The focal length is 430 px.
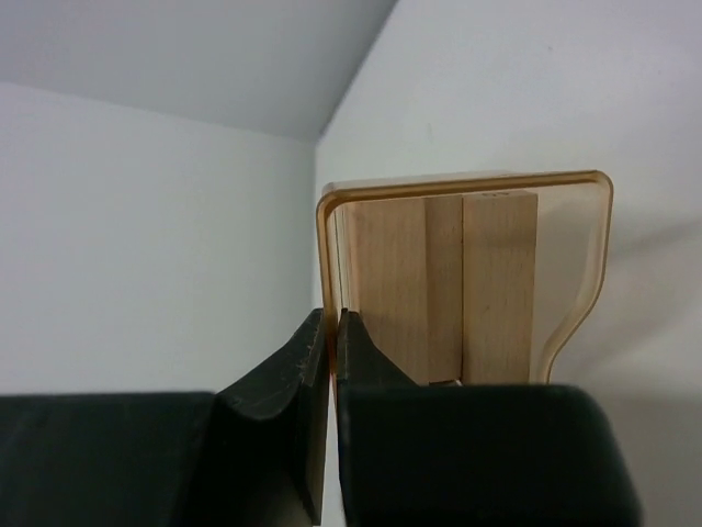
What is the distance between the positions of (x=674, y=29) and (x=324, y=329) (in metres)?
0.176

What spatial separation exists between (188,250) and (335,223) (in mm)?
593

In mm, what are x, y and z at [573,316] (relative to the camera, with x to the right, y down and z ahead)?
(96, 23, 188)

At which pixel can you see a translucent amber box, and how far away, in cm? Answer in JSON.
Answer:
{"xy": [570, 251], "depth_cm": 18.4}

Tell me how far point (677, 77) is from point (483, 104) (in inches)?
4.92

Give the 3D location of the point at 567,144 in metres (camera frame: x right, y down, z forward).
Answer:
(0.103, -0.058, 0.207)

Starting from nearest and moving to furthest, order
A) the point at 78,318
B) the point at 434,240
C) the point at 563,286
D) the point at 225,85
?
1. the point at 434,240
2. the point at 563,286
3. the point at 78,318
4. the point at 225,85

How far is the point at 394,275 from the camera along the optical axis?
14.2 centimetres

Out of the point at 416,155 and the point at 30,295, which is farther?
the point at 30,295

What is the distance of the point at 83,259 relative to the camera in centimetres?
62.1

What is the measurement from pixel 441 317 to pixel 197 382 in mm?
580

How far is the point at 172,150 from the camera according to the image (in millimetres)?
702

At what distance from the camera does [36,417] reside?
3.3 cm

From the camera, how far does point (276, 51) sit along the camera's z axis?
58.0 cm

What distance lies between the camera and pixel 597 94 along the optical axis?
7.63 inches

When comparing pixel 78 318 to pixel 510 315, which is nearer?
pixel 510 315

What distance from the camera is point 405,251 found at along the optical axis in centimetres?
14.0

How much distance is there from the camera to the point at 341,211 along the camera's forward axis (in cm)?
13.9
